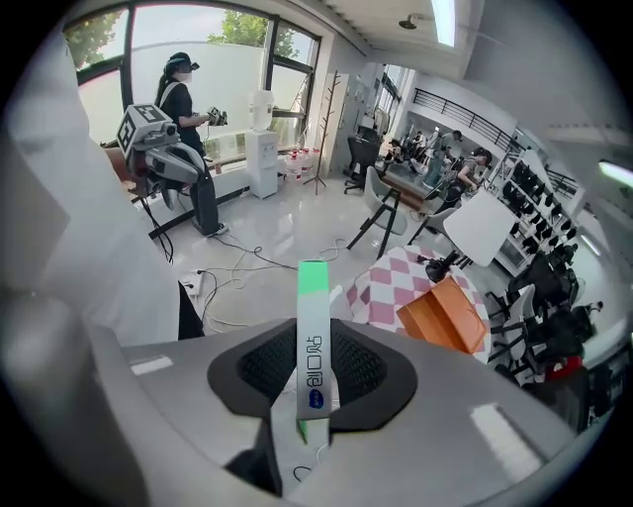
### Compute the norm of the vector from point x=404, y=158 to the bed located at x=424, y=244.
Not found.

### What's the camera's distance to point x=306, y=165?
About 2.41 m.

### Give a pixel on the checked table, and its distance along the optical axis in metres.
x=388, y=285, 0.47 m

